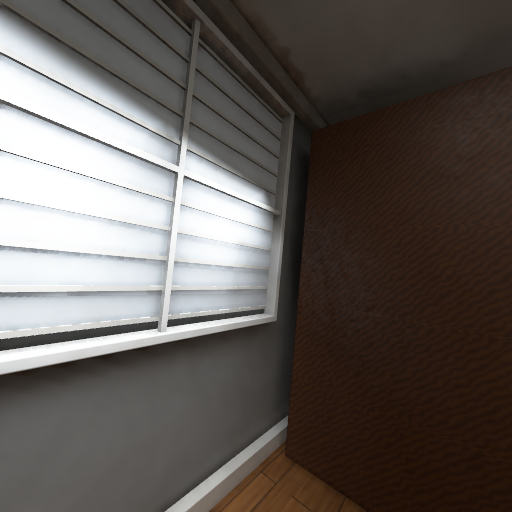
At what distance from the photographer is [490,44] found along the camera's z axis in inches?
58.85

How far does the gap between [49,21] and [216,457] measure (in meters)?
2.295

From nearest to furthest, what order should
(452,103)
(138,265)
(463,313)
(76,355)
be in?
(76,355) → (138,265) → (463,313) → (452,103)

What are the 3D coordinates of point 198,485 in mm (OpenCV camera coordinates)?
(-343, 1369, 1423)

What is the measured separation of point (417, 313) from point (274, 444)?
4.926ft

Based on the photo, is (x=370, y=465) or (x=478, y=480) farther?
(x=370, y=465)

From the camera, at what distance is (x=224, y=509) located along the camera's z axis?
142.4cm

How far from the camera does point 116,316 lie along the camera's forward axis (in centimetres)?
101.6

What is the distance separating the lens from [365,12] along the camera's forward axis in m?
1.380

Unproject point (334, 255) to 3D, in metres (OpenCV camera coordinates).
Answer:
(0.587, -0.004, 1.782)

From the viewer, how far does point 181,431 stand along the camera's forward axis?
4.421 feet

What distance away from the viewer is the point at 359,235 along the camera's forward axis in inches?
66.21

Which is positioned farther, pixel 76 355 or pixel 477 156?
pixel 477 156

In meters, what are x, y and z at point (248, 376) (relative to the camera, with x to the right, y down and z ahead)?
(-0.056, 0.900, 1.782)

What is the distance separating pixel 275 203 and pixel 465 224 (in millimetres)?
1200

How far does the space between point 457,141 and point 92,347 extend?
83.28 inches

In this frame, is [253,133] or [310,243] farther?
[310,243]

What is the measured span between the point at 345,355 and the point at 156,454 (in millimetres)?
1262

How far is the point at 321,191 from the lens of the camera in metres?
1.900

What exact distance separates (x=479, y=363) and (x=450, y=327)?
199 millimetres

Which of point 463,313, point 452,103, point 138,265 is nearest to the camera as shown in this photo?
point 138,265

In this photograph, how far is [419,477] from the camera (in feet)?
4.410

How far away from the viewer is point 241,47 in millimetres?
1541
